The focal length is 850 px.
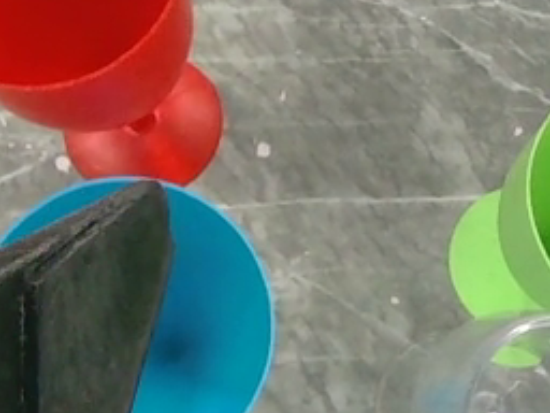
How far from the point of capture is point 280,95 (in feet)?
1.419

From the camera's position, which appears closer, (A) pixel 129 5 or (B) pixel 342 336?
(A) pixel 129 5

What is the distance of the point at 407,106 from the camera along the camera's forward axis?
1.410ft

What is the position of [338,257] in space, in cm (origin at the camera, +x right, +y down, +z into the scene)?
(3.1, 2.4, 41.7)

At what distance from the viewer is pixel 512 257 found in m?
0.287

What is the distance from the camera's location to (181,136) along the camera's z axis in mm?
423

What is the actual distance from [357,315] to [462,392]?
178 mm

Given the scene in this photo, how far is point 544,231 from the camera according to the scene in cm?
36.4

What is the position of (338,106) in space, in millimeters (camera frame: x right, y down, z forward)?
(32, -51, 431)

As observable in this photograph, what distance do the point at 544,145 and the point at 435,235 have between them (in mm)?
142

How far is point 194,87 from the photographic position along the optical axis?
429mm

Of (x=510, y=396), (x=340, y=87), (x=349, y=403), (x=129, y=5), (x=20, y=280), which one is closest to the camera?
(x=20, y=280)

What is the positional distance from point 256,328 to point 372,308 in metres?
0.158

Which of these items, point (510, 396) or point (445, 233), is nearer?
point (510, 396)

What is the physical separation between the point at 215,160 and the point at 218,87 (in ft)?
0.124

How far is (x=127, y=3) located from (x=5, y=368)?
0.263 m

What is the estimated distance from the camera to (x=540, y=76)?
0.430m

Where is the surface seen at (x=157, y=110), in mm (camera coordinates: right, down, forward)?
(-55, -47, 424)

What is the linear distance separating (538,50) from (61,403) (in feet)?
1.230

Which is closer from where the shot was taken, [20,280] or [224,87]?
[20,280]

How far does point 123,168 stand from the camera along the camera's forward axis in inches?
16.72

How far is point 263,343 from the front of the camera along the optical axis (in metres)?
0.256

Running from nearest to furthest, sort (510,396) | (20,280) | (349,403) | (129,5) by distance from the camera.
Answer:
(20,280) → (510,396) → (129,5) → (349,403)
